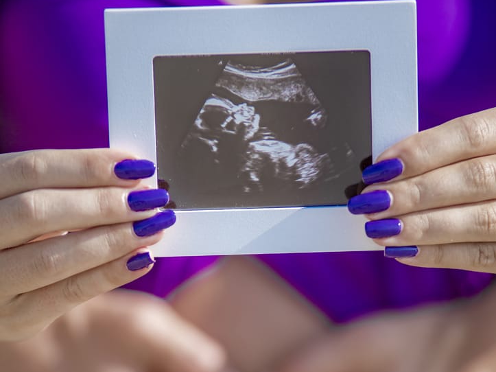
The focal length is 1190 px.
Operator: I need the actual distance from the ultrasound photo at x=262, y=127 to the white photo frame at x=263, y=40, not the on-screen one. Tell me briefly.
Robot: Roughly 40 mm in a straight line.
Operator: I need the actual distance from the point at x=142, y=93 to the point at x=449, y=32, not the on-screen one. Tell me briefly.
Robot: Roughly 165 mm in a straight line.
Operator: I need the actual distance from the point at x=231, y=290 to the point at x=311, y=171, not the on-screen one. Tell me briefly.
Robot: Roughly 104 mm in a straight line.
Operator: What is the depth value of the point at x=449, y=32? Tell me briefly.
Robot: Estimated at 594 mm.
Operator: distance camera the white photo frame at x=263, y=40
Tell me briefly.
Robot: Depth: 525 mm.
Operator: The point at x=231, y=290 closer than the point at x=142, y=93? (Y/N)
Robot: N
Operator: Where along the depth axis is the ultrasound photo at x=262, y=127, counting from the camera? Tell me briefly.
Robot: Depth: 543 mm.
Operator: Can you tell how far the point at x=311, y=171 is from the camera? Tell me briefly.
Robot: Somewhere near 541 mm.
